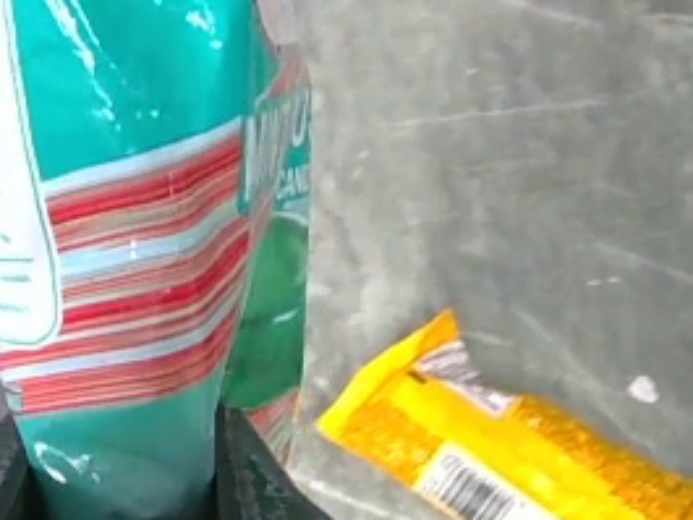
From where the picture was taken, the candy bag at (132,121) is about 9.8 centimetres away.
Comparing point (414,223) with point (226,158), the nearer to the camera is point (226,158).
The 3D distance between point (545,270) and the candy bag at (132,121) comes to 33.0 centimetres.
Of point (631,414) and point (24,215), the lower depth value goes to point (24,215).
The segment joining point (631,414) and point (388,341) has a length of 9.3 centimetres.
The camera is separated from point (532,194) by 42.3 centimetres.
